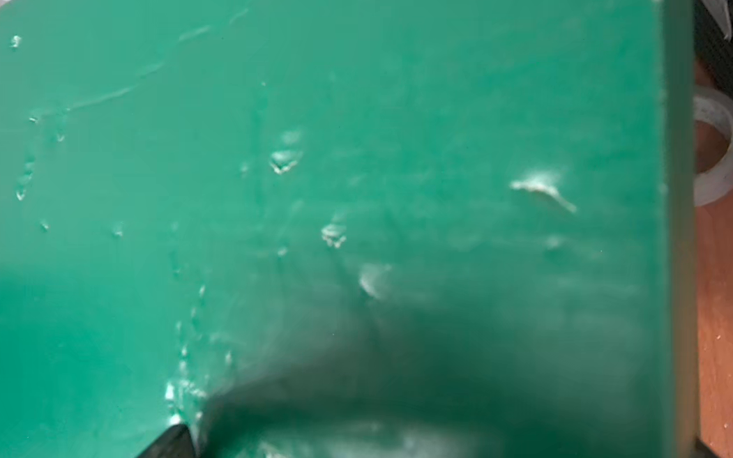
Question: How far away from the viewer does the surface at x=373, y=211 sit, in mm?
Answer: 76 millimeters.

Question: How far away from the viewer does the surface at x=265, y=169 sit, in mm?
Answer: 90 millimeters.

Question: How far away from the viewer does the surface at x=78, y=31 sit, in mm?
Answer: 141 millimeters.

